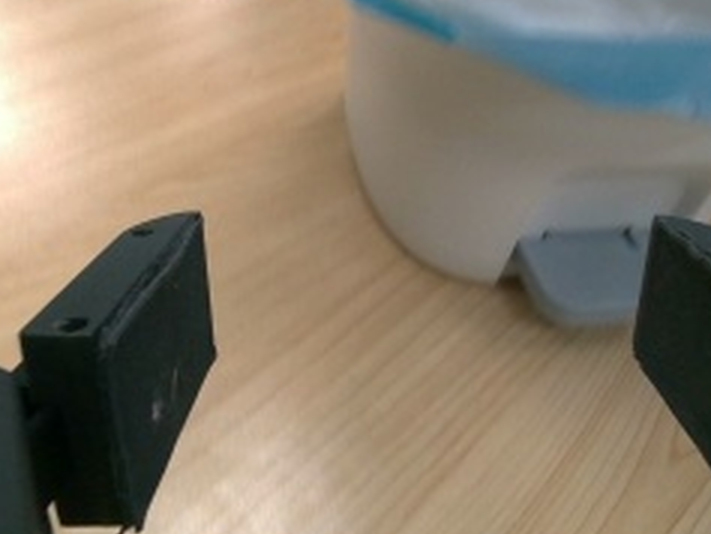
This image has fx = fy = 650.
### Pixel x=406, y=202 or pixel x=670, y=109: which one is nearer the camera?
pixel x=670, y=109

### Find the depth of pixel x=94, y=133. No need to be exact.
317 mm

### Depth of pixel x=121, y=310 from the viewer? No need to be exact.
80 mm

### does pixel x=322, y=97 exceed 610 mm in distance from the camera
nope

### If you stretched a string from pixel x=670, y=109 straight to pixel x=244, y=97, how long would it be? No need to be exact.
238 mm

